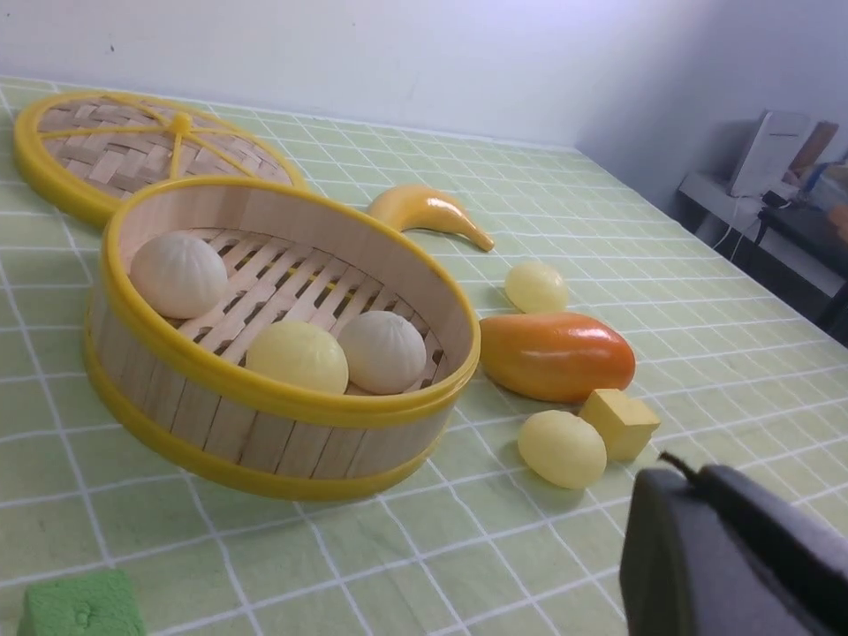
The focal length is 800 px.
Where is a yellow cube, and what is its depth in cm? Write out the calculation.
Position in the image: (623, 420)
Opposite edges: (586, 401), (644, 445)
Apparent size = √((644 - 586)² + (445 - 401)²) = 73 px
Actual size ≈ 4.8 cm
Depth = focal length · actual size / apparent size = 800 · 4.8 / 73 = 52.6 cm
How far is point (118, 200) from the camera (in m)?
0.530
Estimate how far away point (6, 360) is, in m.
0.406
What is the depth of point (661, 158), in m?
1.266
